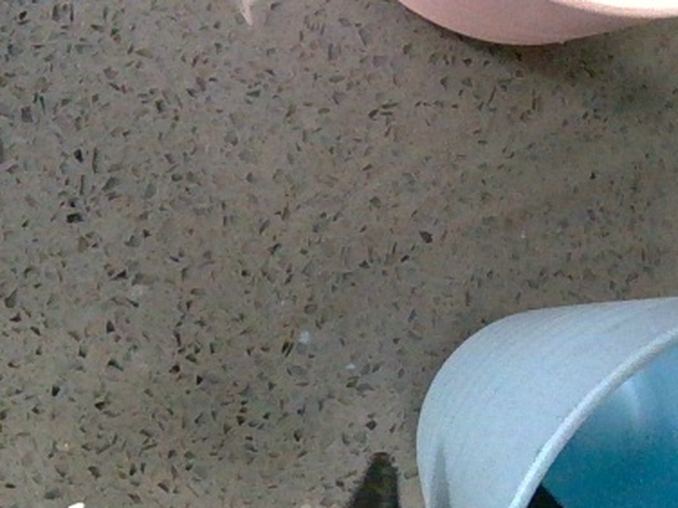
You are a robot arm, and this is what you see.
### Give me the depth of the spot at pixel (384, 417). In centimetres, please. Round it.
15

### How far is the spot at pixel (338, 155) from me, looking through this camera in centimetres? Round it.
16

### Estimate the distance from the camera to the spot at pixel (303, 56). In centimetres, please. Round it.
16

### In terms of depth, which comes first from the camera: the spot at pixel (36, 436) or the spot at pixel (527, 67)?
spot at pixel (36, 436)

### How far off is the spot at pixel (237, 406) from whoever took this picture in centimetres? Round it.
15

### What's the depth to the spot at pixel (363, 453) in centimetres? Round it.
15

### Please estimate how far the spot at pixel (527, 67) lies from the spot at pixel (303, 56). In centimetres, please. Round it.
5

